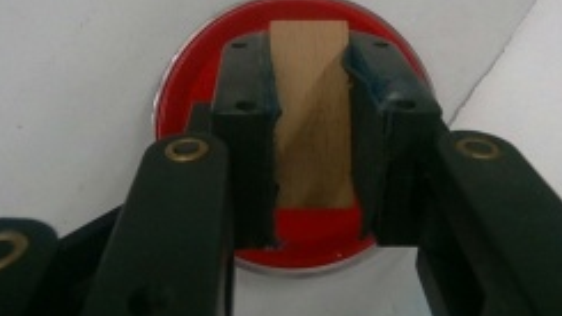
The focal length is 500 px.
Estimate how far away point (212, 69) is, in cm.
14.2
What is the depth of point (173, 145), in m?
0.078
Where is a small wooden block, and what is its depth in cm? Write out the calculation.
Pixel: (313, 113)
Edge pixels: (308, 22), (315, 210)
Size in the image = √((315 - 308)² + (210 - 22)²) = 188 px
Physical size ≈ 3.8 cm
Depth = focal length × physical size / size in the image = 500 × 3.8 / 188 = 10.1 cm
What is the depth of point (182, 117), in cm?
13.8
